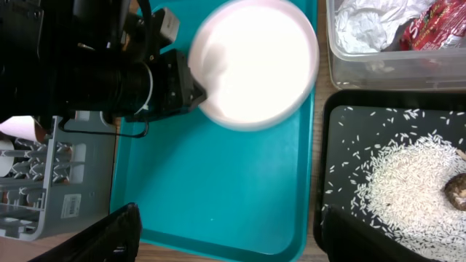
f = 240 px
With respect to the fingers, the black tray at (x=408, y=100) is located on the right.
From the viewpoint of this photo, the black tray at (x=408, y=100) is 275 mm away.
